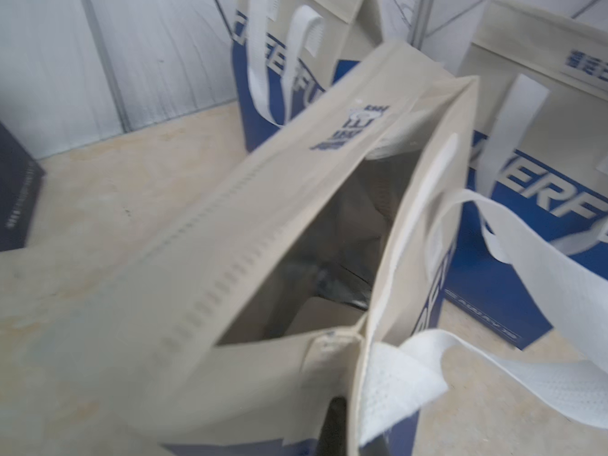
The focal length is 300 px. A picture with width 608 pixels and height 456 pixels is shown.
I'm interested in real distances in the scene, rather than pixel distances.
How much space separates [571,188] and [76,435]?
0.451 m

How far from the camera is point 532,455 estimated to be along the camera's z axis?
0.874 ft

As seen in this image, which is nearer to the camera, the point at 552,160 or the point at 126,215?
the point at 552,160

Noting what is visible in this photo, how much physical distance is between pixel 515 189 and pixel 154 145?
18.73 inches

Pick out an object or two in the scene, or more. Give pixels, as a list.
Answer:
- white handle (603, 370)

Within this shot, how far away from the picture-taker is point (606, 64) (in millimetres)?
183

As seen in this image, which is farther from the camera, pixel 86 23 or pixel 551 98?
pixel 86 23

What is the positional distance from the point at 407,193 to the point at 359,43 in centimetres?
21.9

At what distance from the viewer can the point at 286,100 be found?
1.043ft

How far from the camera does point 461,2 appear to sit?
0.625 meters

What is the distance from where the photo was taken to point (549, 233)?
0.240 m

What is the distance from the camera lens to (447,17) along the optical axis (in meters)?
0.658

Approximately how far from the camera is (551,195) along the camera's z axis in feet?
0.745

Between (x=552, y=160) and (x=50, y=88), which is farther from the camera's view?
(x=50, y=88)

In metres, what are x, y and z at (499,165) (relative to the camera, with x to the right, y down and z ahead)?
(0.165, -0.049, 0.238)

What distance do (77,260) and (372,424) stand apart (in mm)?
407

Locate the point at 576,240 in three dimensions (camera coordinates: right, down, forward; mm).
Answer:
(228, 9, 227)

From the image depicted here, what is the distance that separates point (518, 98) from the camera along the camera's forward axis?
214mm
